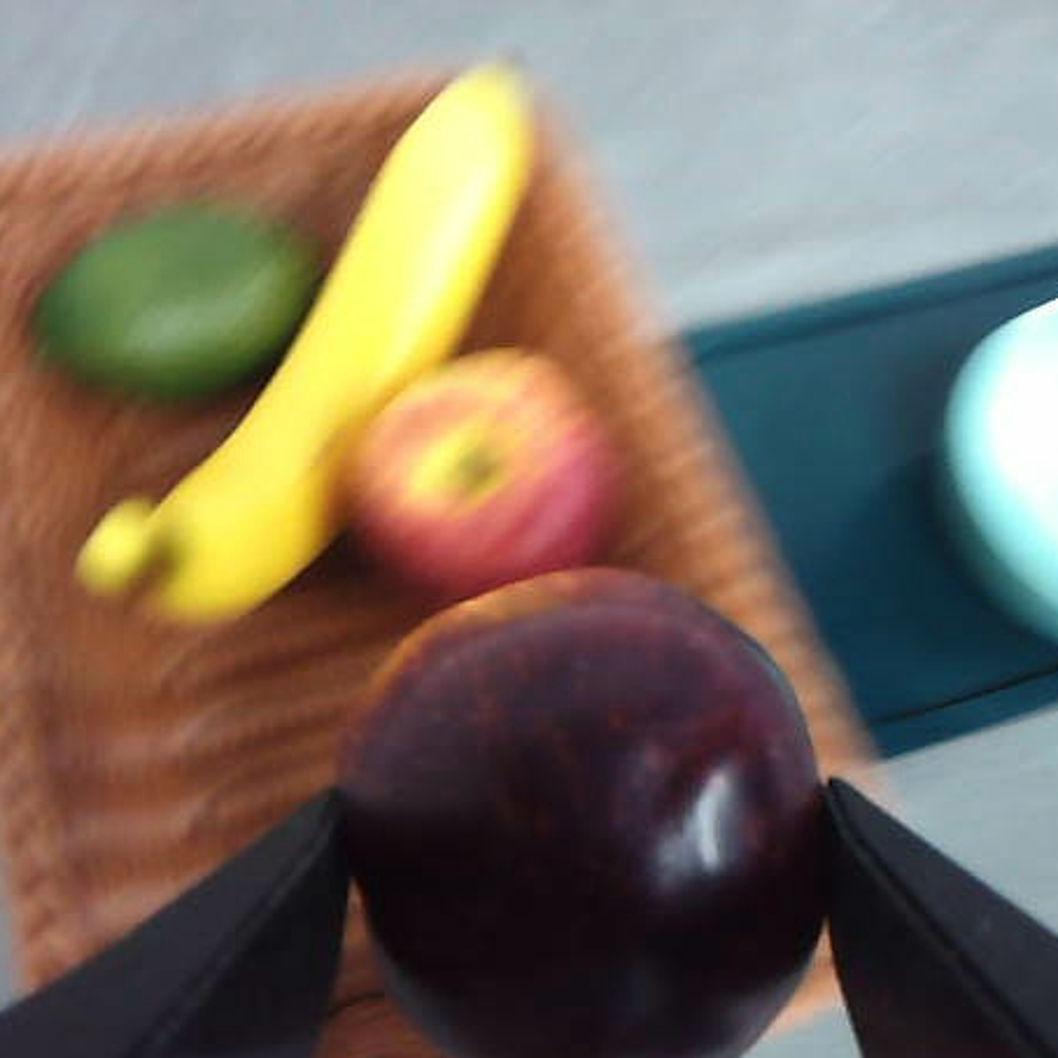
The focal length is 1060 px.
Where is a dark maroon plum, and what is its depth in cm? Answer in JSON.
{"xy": [579, 781], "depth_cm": 9.9}
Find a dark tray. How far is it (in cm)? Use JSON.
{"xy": [828, 390], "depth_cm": 37.8}
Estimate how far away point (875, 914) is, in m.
0.10
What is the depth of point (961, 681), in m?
0.34
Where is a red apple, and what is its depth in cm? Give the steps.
Position in the image: (485, 476)
Edges: (352, 507), (607, 438)
Apparent size = √((607 - 352)² + (507 - 438)²) = 264 px
Physical size ≈ 7.0 cm
Distance = focal length · physical size / apparent size = 1060 · 7.0 / 264 = 28.1 cm
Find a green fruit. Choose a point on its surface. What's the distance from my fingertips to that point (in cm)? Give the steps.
Where the fingertips would meet: at (597, 815), depth ≈ 12.3 cm
Green fruit: at (175, 304), depth ≈ 30.0 cm
Forward = object depth - fingertip depth = 30.0 - 12.3 = 17.7 cm
Right of the fingertips ≈ -11.7 cm
Down from the fingertips ≈ -10.2 cm
Total distance = √(forward² + right² + down²) = √(17.7² + (-11.7)² + (-10.2)²) = 23.5 cm
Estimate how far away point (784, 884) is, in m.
0.10
